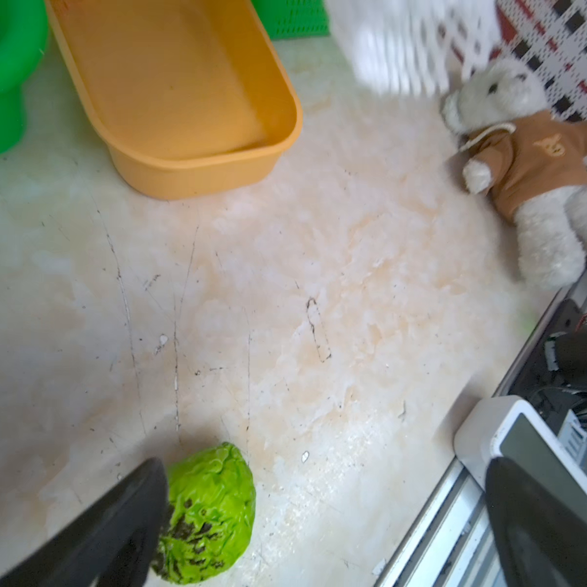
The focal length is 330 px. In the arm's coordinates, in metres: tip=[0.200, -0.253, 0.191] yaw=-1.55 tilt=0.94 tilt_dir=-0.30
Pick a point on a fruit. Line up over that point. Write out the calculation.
Fruit: pixel (206, 513)
Spot straight below the gripper: (240, 457)
Error right in the image ≈ -0.020 m
Error up in the image ≈ -0.025 m
Image right, in the arm's axes = (cos(yaw), sin(yaw)) = (cos(-1.55), sin(-1.55)) = (0.021, -1.000)
Image up, in the arm's axes = (-sin(yaw), cos(yaw)) = (1.000, 0.021)
Move = error right × image right + error up × image up = -0.020 × (0.021, -1.000) + (-0.025) × (1.000, 0.021) = (-0.025, 0.019) m
Goal = tip + move = (0.200, -0.253) + (-0.025, 0.019) = (0.175, -0.234) m
Length of the move = √((-0.025)² + 0.019²) = 0.031 m
Lined up already (within 0.02 m)? 0.031 ≥ 0.02, so no
